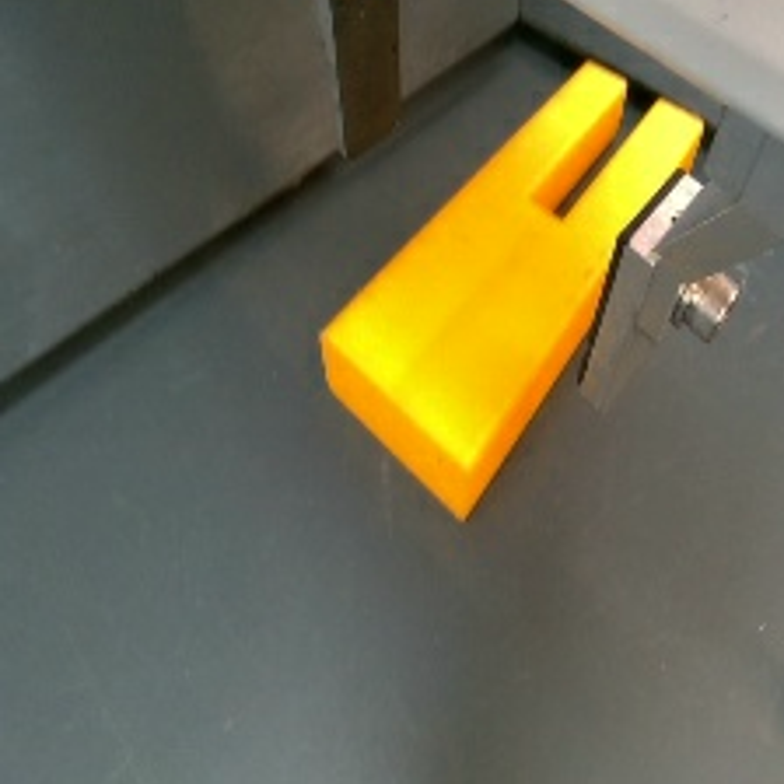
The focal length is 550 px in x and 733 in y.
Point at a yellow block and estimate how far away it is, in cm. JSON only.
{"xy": [449, 355], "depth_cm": 14.9}
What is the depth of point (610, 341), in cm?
12.0
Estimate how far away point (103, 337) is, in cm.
17.4
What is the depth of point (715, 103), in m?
0.224
